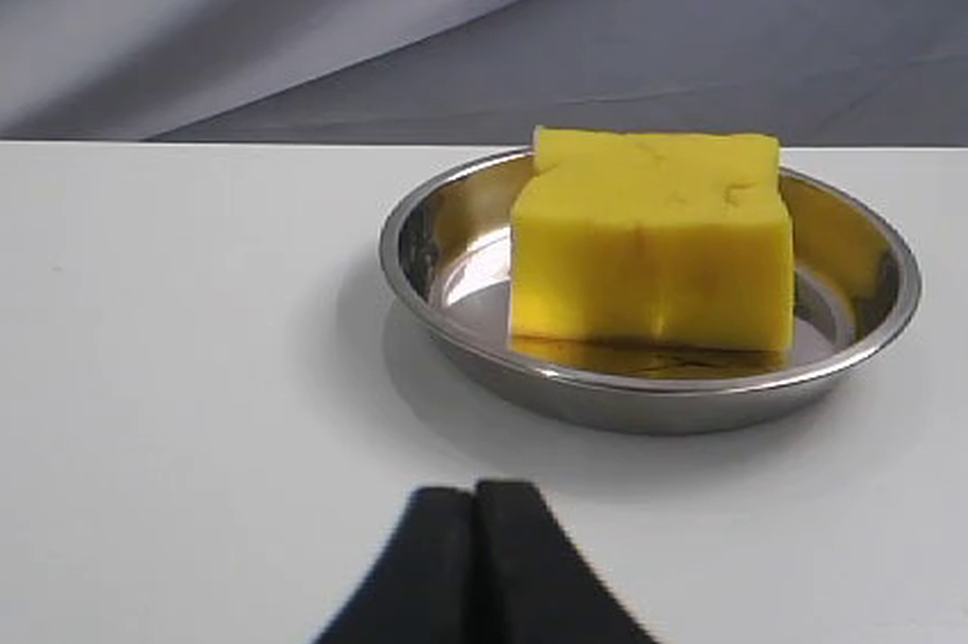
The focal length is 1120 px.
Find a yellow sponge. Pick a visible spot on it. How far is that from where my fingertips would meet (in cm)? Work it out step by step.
Where the fingertips would meet: at (478, 609), depth ~ 12.0 cm
Yellow sponge: at (652, 237), depth ~ 45.5 cm
Ahead = object depth - fingertip depth = 45.5 - 12.0 = 33.5 cm
Right of the fingertips ~ 7.5 cm
Down from the fingertips ~ -6.2 cm
Straight-line distance = sqrt(ahead**2 + right**2 + down**2) = sqrt(33.5**2 + 7.5**2 + (-6.2)**2) = 34.9 cm
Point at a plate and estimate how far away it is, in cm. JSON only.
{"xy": [449, 237], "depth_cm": 53.8}
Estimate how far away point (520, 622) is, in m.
0.086
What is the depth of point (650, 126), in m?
1.134
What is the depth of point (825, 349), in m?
0.480
